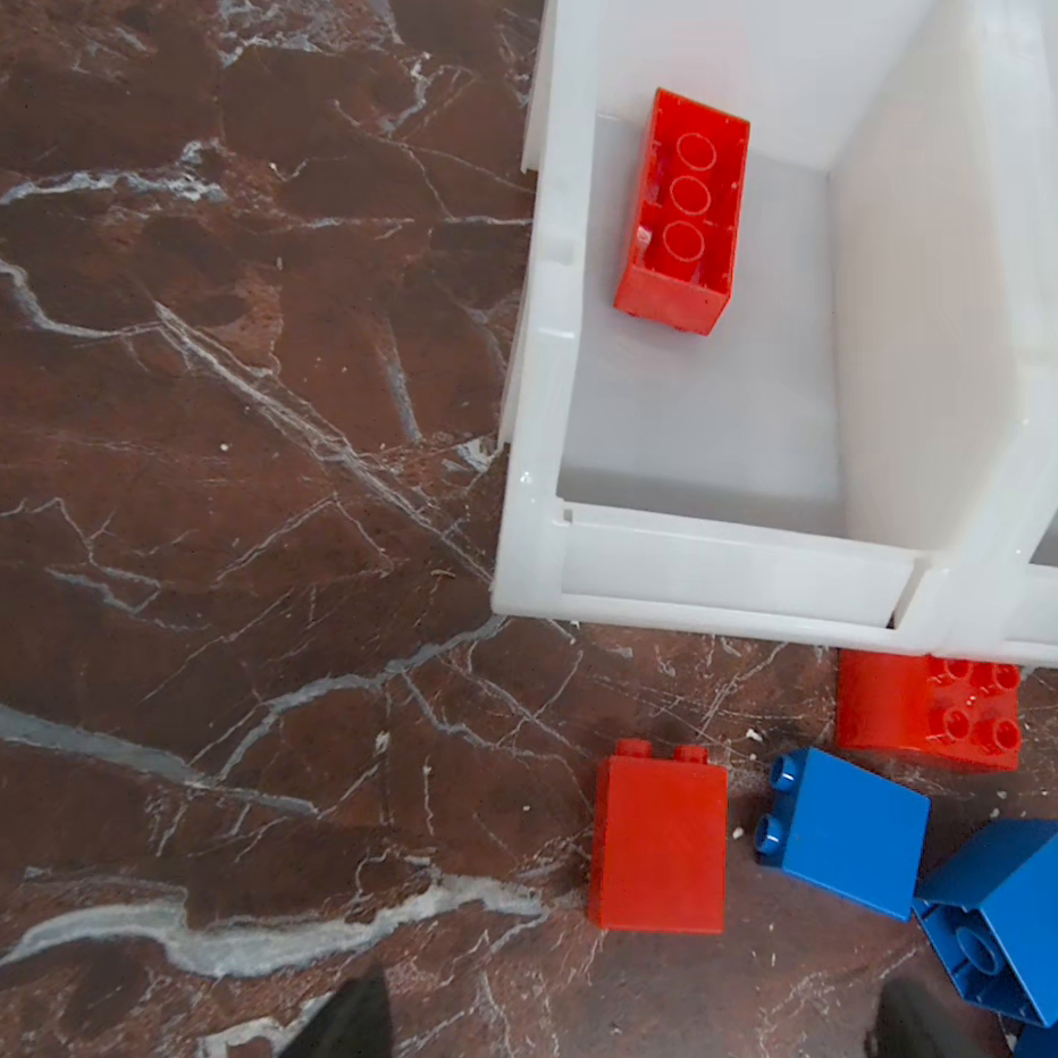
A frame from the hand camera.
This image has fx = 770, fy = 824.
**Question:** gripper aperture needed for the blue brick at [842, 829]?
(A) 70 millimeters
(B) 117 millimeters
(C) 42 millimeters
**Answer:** (C)

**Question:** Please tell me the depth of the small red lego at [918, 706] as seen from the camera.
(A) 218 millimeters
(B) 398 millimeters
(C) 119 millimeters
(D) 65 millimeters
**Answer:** (A)

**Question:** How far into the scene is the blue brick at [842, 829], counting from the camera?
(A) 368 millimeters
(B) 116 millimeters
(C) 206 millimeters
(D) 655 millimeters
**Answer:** (C)

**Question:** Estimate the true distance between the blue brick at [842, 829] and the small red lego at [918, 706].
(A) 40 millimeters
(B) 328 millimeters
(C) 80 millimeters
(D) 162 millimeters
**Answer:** (A)

